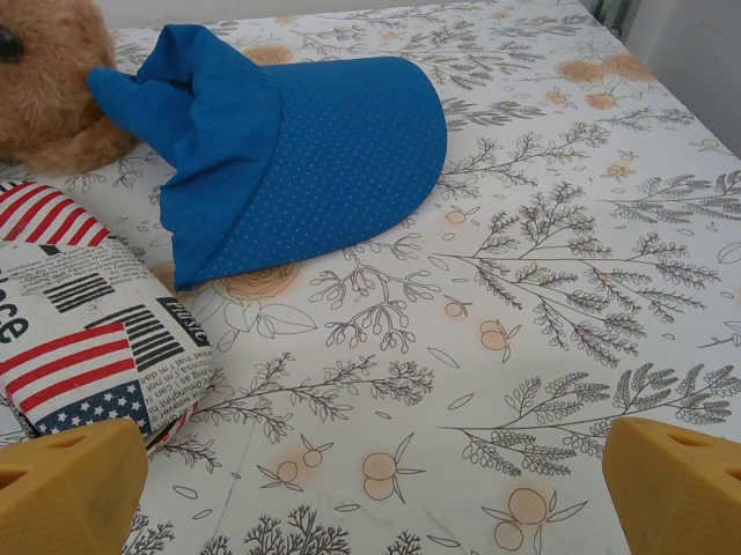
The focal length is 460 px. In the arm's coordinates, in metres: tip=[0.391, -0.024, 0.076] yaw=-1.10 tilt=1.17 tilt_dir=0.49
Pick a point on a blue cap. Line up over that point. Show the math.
Blue cap: at (300, 150)
Spot straight below the gripper: (382, 516)
Error right in the picture ≈ -0.033 m
Error up in the picture ≈ 0.144 m
Picture right, in the arm's axes = (cos(yaw), sin(yaw)) = (cos(-1.10), sin(-1.10)) = (0.454, -0.891)
Picture up, in the arm's axes = (-sin(yaw), cos(yaw)) = (0.891, 0.454)
Move = error right × picture right + error up × picture up = -0.033 × (0.454, -0.891) + 0.144 × (0.891, 0.454) = (0.113, 0.095) m
Goal = tip + move = (0.391, -0.024) + (0.113, 0.095) = (0.504, 0.071) m
Length of the move = √(0.113² + 0.095²) = 0.148 m
Lined up already (within 0.02 m)? 0.148 ≥ 0.02, so no
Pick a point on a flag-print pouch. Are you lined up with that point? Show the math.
Flag-print pouch: at (93, 335)
Spot straight below the gripper: (382, 516)
Error right in the picture ≈ -0.093 m
Error up in the picture ≈ 0.046 m
Picture right, in the arm's axes = (cos(yaw), sin(yaw)) = (cos(-1.10), sin(-1.10)) = (0.454, -0.891)
Picture up, in the arm's axes = (-sin(yaw), cos(yaw)) = (0.891, 0.454)
Move = error right × picture right + error up × picture up = -0.093 × (0.454, -0.891) + 0.046 × (0.891, 0.454) = (-0.001, 0.104) m
Goal = tip + move = (0.391, -0.024) + (-0.001, 0.104) = (0.390, 0.080) m
Length of the move = √((-0.001)² + 0.104²) = 0.104 m
Lined up (within 0.02 m)? 0.104 ≥ 0.02, so no
